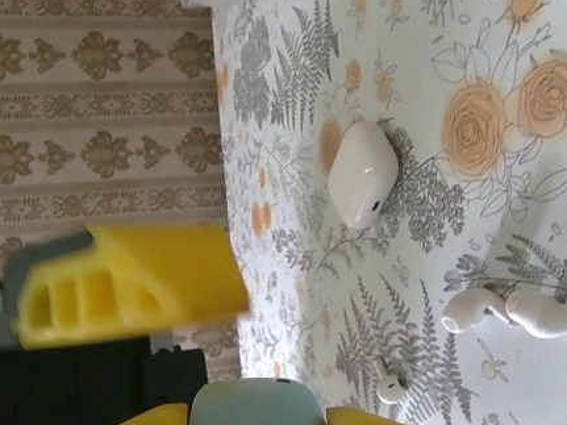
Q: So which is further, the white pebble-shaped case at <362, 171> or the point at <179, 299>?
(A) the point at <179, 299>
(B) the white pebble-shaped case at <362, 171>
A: B
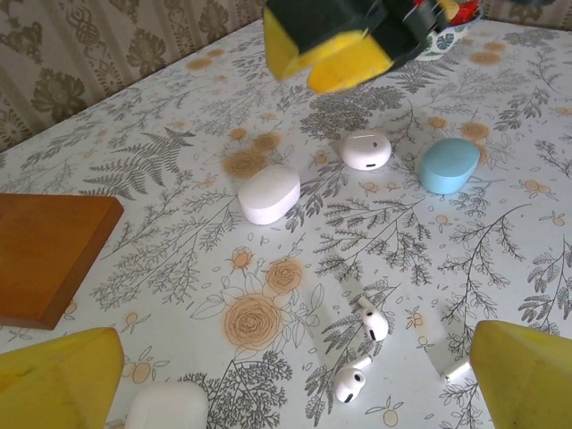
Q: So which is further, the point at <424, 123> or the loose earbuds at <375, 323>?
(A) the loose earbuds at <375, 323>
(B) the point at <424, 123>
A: B
